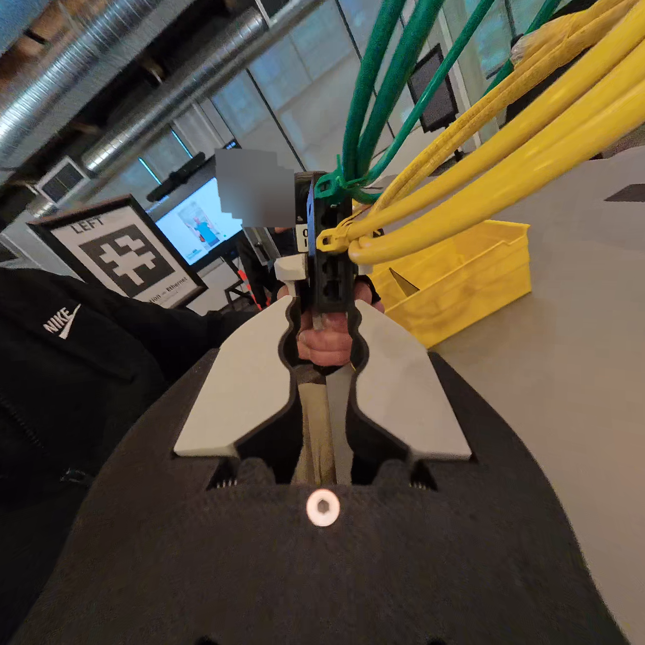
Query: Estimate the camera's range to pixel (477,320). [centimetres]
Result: About 40.7 centimetres from the camera.
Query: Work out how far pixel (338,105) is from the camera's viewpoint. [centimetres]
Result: I'd say 423.3 centimetres.
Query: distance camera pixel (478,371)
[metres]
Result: I'd say 0.341 metres.
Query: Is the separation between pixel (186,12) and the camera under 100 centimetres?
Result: No
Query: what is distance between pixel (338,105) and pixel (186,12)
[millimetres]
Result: 2145 millimetres
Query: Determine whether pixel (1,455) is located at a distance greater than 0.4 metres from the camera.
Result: No
